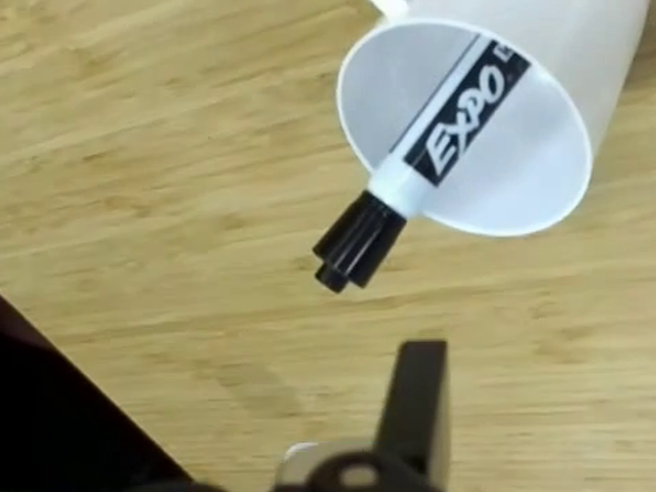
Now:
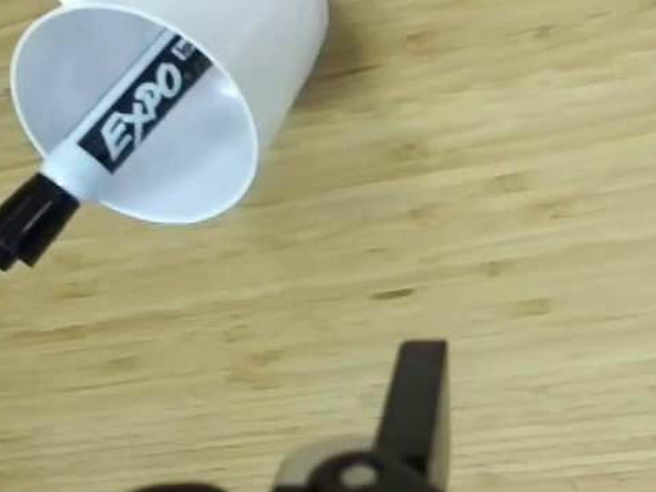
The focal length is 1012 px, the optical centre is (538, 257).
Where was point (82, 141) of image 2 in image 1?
[407, 156]
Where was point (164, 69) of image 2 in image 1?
[487, 73]
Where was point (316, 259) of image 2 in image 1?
[627, 240]
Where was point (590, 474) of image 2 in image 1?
out of view
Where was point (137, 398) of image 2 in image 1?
hidden
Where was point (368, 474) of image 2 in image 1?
on the gripper
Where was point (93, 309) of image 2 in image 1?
[403, 282]
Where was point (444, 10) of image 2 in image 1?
out of view
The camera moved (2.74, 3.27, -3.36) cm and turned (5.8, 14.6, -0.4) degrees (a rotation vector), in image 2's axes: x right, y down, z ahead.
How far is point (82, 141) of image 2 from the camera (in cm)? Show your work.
Same point in image 1: (407, 156)
Lens distortion: small
With the camera's turn undone = (407, 156) rotated by (-5.8, -14.6, 0.4) degrees = (131, 254)
Parallax in y = 254 - 141 = 113 px
Pixels from centre = 254 - 257 = -3 px
Depth = (focal length × move down - pixels from centre × move ahead) / parallax = (1012 × 3.27 - (-3) × (-3.36)) / 113 = (3309.24 - 10.08) / 113 = 3299.16 / 113 = 29.2 cm
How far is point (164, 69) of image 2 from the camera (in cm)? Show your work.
Same point in image 1: (487, 73)
Lens distortion: small
With the camera's turn undone = (487, 73) rotated by (-5.8, -14.6, 0.4) degrees = (223, 170)
Parallax in y = 170 - 69 = 101 px
Pixels from centre = 170 - 257 = -87 px
Depth = (focal length × move down - pixels from centre × move ahead) / parallax = (1012 × 3.27 - (-87) × (-3.36)) / 101 = (3309.24 - 292.32) / 101 = 3016.92 / 101 = 29.9 cm
